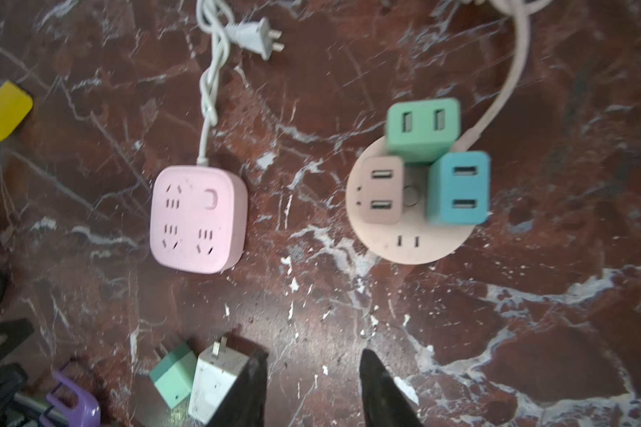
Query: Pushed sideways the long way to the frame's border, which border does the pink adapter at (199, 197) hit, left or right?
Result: Right
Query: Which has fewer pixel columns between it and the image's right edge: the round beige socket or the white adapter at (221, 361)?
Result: The round beige socket
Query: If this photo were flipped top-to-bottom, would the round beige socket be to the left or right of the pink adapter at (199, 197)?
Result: Right
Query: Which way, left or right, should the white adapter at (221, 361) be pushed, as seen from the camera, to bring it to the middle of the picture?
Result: Right
